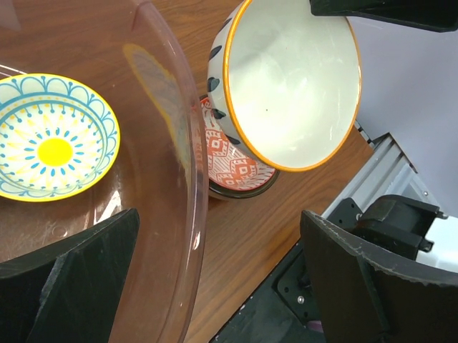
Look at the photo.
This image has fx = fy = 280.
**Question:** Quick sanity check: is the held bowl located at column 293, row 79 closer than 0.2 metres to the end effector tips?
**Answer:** yes

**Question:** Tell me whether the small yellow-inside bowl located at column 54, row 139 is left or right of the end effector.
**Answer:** Left, that's it.

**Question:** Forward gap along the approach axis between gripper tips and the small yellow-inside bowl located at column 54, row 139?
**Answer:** Approximately 137 millimetres.

